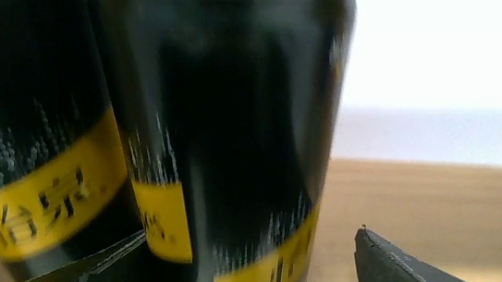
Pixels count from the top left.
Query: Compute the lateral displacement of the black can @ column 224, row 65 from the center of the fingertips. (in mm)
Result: 3 mm to the left
